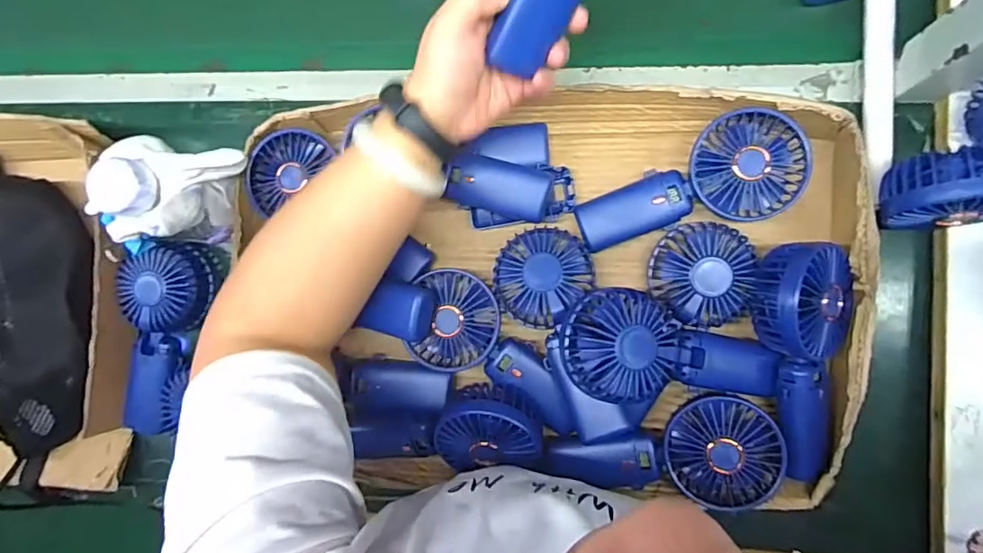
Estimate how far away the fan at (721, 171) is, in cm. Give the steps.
Edges: (574, 210), (812, 163)
Real size: about 20.0 cm
Size in the image = sqrt((812 - 574)^2 + (210 - 163)^2) = 243 px
Focal length: about 530 px
Depth = focal length * real size / size in the image = 530 * 20.0 / 243 = 43.6 cm
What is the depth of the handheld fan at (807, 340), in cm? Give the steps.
Edges: (802, 242), (802, 482)
Real size: about 18.4 cm
Size in the image = 482 - 242 = 240 px
Depth = focal length * real size / size in the image = 530 * 18.4 / 240 = 40.6 cm
